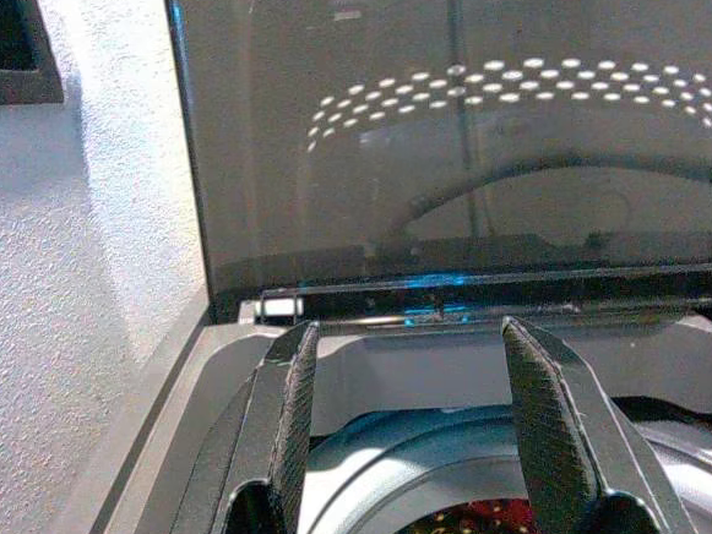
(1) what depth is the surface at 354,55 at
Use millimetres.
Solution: Approximately 311 millimetres.
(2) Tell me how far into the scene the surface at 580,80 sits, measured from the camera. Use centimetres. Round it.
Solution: Approximately 32 centimetres.
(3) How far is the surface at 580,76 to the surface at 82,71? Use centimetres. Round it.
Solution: Approximately 43 centimetres.
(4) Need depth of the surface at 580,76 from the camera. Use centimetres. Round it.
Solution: Approximately 32 centimetres.
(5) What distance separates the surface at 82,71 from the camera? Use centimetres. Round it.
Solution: Approximately 46 centimetres.
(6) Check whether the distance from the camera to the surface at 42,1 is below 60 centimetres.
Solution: Yes.
